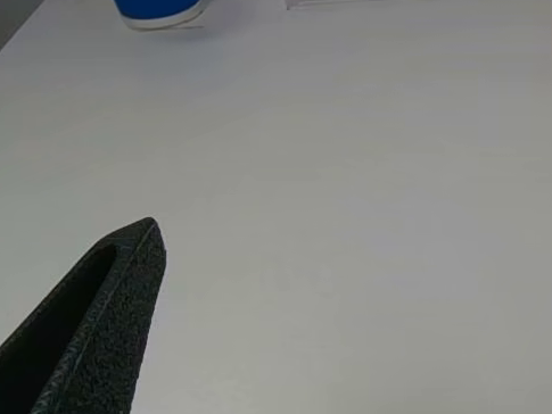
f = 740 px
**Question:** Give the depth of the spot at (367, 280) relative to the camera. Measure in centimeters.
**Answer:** I'd say 30.6 cm.

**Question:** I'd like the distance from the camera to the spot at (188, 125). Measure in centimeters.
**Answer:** That's 43.3 cm.

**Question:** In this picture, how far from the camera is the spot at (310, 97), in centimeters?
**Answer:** Depth: 43.9 cm.

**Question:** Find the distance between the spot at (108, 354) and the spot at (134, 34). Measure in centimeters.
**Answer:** 48.0 cm or so.

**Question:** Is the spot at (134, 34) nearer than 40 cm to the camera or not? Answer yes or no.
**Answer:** no

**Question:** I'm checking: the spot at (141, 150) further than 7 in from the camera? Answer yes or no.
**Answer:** yes

